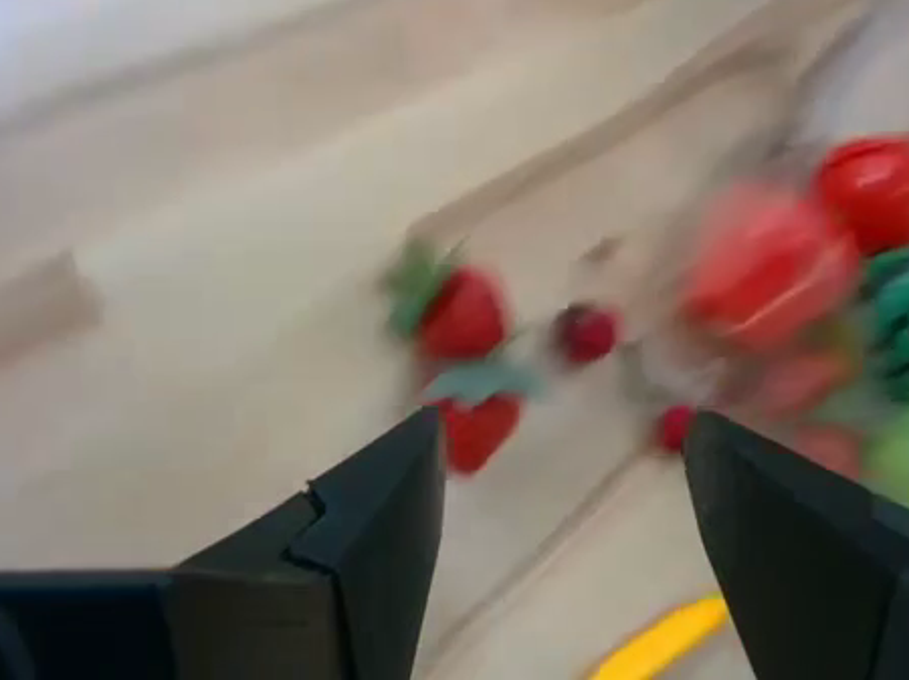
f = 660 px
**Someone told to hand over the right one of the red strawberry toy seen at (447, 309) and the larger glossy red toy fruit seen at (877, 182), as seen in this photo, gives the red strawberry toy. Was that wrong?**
yes

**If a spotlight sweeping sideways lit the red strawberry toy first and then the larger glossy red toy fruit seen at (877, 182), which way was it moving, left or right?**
right

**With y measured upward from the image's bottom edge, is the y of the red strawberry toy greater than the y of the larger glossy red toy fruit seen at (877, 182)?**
no

